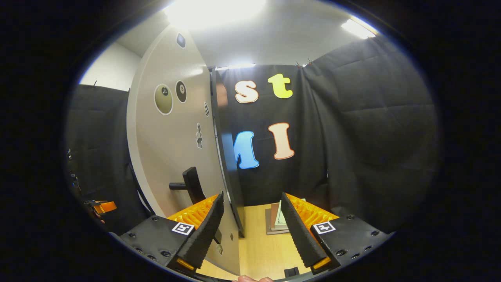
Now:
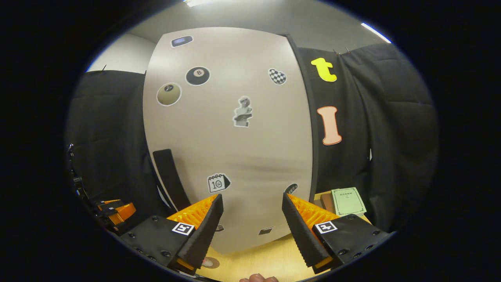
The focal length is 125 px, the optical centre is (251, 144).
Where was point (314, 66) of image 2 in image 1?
[271, 83]
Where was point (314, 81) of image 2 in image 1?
[268, 99]
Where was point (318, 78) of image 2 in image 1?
[272, 96]
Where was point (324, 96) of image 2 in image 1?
[277, 113]
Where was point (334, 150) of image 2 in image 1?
[288, 164]
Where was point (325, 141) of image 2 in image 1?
[276, 156]
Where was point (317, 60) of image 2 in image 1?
[274, 76]
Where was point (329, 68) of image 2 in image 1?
[286, 84]
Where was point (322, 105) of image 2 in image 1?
[274, 123]
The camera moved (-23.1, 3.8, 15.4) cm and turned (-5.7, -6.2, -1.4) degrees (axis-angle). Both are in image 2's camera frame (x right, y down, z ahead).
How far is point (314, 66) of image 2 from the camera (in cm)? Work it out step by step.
Match in image 1: (271, 83)
Lens distortion: too large to triangulate
Estimated depth ≈ 73.1 cm
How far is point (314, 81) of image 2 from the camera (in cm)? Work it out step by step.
Match in image 1: (268, 99)
Lens distortion: too large to triangulate
Estimated depth ≈ 74.1 cm
